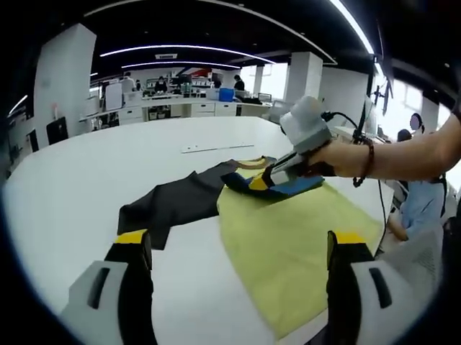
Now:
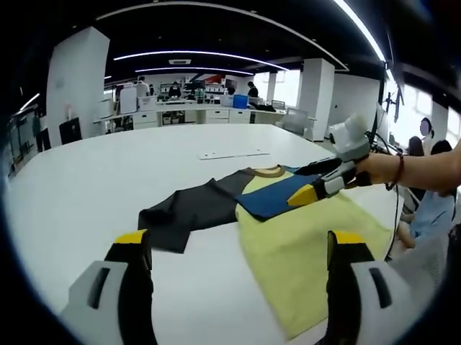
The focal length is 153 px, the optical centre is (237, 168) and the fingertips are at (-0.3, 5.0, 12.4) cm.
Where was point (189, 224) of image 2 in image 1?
[169, 219]
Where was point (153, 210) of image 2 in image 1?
[133, 206]
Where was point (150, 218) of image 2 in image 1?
[130, 214]
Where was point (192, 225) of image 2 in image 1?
[172, 220]
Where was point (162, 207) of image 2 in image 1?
[142, 202]
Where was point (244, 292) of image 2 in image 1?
[226, 289]
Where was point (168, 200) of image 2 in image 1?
[148, 195]
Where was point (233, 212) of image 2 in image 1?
[215, 205]
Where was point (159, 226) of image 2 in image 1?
[139, 223]
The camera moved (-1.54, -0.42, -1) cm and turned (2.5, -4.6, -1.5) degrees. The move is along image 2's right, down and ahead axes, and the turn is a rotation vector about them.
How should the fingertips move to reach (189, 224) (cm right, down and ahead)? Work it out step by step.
Same point in image 1: (169, 219)
Lens distortion: too large to triangulate
Estimated depth ≈ 25.6 cm
Right of the camera ≈ -8.7 cm
Down from the camera ≈ 10.2 cm
From the fingertips = (right, down, depth) - fingertips = (-8.7, 10.2, 25.6) - (-0.3, 5.0, 12.4) = (-8.4, 5.2, 13.2) cm
Between the fingers? no
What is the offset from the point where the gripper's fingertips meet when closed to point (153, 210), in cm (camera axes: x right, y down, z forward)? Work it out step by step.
Same point in image 1: (133, 206)
Lens distortion: too large to triangulate
Estimated depth ≈ 24.7 cm
Right of the camera ≈ -15.7 cm
Down from the camera ≈ 7.9 cm
From the fingertips = (right, down, depth) - fingertips = (-15.7, 7.9, 24.7) - (-0.3, 5.0, 12.4) = (-15.4, 2.9, 12.3) cm
Between the fingers? no
